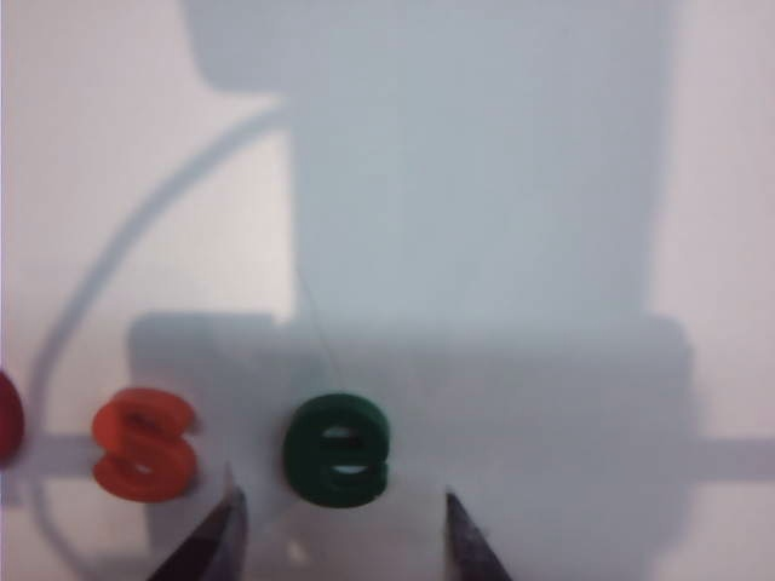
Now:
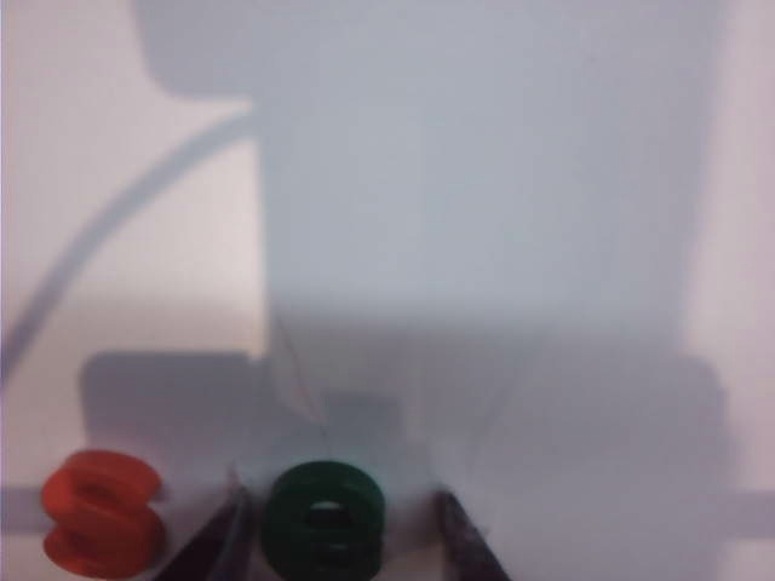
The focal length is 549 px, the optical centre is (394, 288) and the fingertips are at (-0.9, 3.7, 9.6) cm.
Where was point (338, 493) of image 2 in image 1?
[349, 418]
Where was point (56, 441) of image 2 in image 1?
[106, 380]
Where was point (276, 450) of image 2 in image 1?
[297, 387]
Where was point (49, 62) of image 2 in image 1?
[107, 56]
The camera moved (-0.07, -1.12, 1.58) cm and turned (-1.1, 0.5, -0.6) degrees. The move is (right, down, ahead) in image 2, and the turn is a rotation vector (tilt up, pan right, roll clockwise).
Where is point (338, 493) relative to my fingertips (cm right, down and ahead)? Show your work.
Same point in image 1: (349, 418)
Lens distortion: small
Corrected for the turn = (349, 418) rotated by (1.1, -0.5, 0.6) degrees = (343, 407)
Parallax in y = 407 - 493 = -86 px
Pixels from centre = 407 - 288 = 119 px
Depth = (focal length * move down - pixels from centre * move ahead) / parallax = (549 * (-1.12) - 119 * 1.58) / (-86) = (-614.88 - 188.02) / (-86) = -802.9 / (-86) = 9.3 cm
Right of the camera = (x - centre x) * depth / focal length = (338 - 394) * 9.3 / 549 = -0.9 cm
Down from the camera = (y - centre y) * depth / focal length = (493 - 288) * 9.3 / 549 = 3.5 cm
Offset = (right, down, depth) - fingertips = (-0.9, 3.5, 9.3) - (-0.9, 3.7, 9.6) = (0.0, -0.2, -0.3) cm
Would the fingertips close on that exact spot? yes
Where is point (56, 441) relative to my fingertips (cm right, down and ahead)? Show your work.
Same point in image 1: (106, 380)
Lens distortion: small
Corrected for the turn = (106, 380) rotated by (1.1, -0.5, 0.6) degrees = (100, 367)
Parallax in y = 367 - 441 = -74 px
Pixels from centre = 367 - 288 = 79 px
Depth = (focal length * move down - pixels from centre * move ahead) / parallax = (549 * (-1.12) - 79 * 1.58) / (-74) = (-614.88 - 124.82) / (-74) = -739.7 / (-74) = 10.0 cm
Right of the camera = (x - centre x) * depth / focal length = (56 - 394) * 10.0 / 549 = -6.2 cm
Down from the camera = (y - centre y) * depth / focal length = (441 - 288) * 10.0 / 549 = 2.8 cm
Offset = (right, down, depth) - fingertips = (-6.2, 2.8, 10.0) - (-0.9, 3.7, 9.6) = (-5.3, -0.9, 0.4) cm
Would the fingertips close on that exact spot? no
